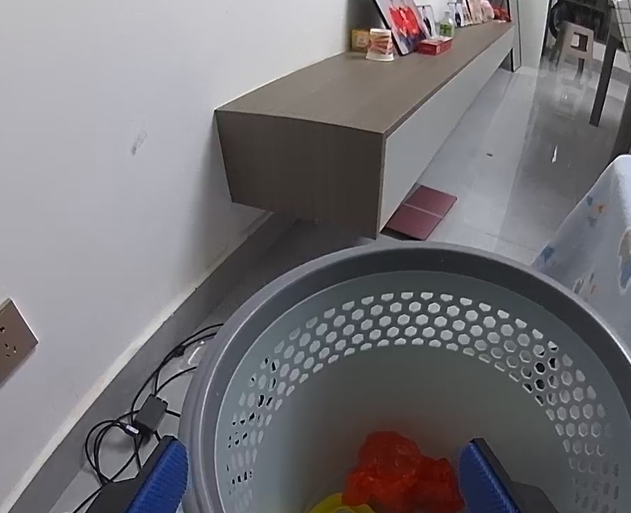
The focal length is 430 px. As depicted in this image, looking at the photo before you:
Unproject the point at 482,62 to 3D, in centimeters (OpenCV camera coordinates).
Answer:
(59.5, -73.8, 136.8)

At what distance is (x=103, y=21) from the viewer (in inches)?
18.52

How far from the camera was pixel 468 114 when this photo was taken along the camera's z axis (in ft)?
5.925

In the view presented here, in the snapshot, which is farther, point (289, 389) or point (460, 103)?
point (460, 103)

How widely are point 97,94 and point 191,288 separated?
1.390 feet

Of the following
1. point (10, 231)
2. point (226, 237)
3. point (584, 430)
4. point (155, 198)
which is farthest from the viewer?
point (226, 237)

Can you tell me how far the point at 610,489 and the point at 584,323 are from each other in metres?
0.107

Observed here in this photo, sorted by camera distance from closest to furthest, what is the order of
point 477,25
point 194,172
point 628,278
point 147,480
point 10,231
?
point 147,480 < point 628,278 < point 10,231 < point 194,172 < point 477,25

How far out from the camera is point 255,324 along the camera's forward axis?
23.9 cm

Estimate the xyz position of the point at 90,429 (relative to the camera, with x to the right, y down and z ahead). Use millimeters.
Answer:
(-390, 279, 609)

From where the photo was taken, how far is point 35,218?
47.0 cm

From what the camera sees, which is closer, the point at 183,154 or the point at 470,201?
the point at 183,154

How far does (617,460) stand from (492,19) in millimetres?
2781

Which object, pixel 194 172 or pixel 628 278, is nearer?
pixel 628 278

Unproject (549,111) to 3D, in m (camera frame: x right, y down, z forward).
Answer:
(1.285, -0.869, 2.039)

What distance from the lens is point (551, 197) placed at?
1.245 m

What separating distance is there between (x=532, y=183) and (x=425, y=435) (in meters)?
1.232

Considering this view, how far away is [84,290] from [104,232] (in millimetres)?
91

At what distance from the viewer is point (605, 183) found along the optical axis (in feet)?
1.584

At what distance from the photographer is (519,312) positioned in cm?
27.0

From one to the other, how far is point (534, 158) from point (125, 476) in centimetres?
166.1

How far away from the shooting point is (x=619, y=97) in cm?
265.3

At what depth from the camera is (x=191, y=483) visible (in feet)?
0.520
